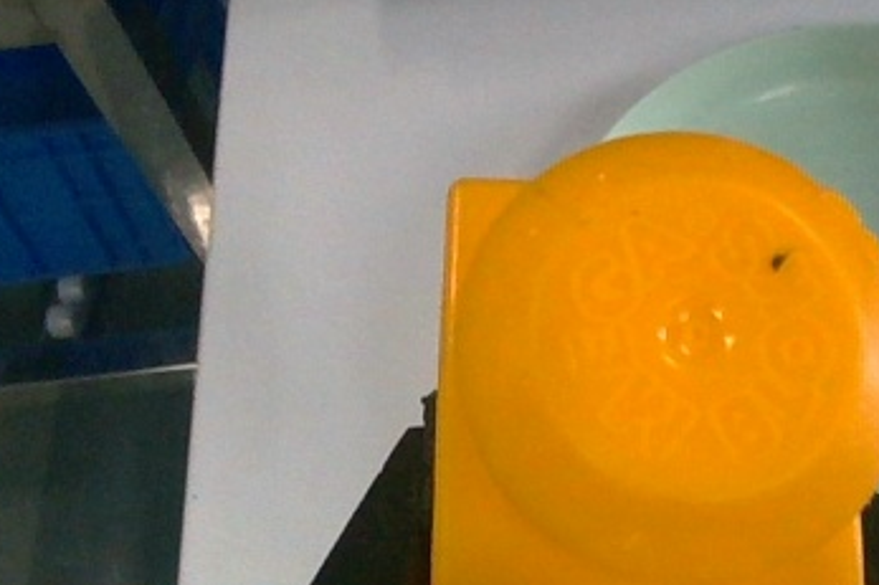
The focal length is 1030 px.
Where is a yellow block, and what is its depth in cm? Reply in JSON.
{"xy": [677, 345], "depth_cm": 6.3}
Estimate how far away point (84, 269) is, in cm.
90.9
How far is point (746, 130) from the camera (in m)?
0.32
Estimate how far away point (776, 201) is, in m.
0.07
